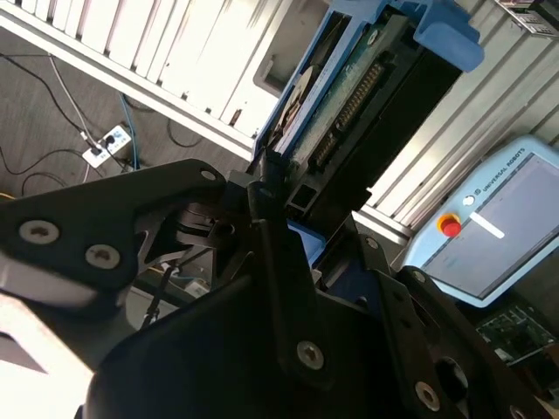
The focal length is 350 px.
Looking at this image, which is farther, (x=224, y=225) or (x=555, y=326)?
(x=555, y=326)

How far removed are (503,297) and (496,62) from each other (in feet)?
5.436

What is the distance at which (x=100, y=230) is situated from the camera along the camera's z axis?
7.3 centimetres

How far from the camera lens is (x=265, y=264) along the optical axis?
0.083m

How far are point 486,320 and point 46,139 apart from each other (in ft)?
7.433

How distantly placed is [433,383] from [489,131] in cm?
56.1

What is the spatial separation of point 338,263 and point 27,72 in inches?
64.32

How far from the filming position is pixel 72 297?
0.063 meters

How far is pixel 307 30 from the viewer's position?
17.88 inches

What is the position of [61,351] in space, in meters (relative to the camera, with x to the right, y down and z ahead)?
(-0.038, 0.025, 0.061)

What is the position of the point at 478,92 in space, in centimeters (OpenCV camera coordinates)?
(29.1, -16.7, 49.8)

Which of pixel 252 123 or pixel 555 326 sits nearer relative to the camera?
pixel 252 123

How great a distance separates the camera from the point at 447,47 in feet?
0.314

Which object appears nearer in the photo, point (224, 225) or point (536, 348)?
point (224, 225)

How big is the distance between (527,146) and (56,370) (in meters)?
0.607

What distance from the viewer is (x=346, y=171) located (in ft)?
0.392

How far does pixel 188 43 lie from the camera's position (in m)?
0.477

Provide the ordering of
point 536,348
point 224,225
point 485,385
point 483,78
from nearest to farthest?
point 485,385 < point 224,225 < point 483,78 < point 536,348

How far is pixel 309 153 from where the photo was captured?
12.7 cm

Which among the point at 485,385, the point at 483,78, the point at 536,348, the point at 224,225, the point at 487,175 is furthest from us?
the point at 536,348

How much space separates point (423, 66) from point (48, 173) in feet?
5.859

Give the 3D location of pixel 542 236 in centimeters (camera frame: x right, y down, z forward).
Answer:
(45.3, 4.8, 58.6)

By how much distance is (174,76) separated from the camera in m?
0.501
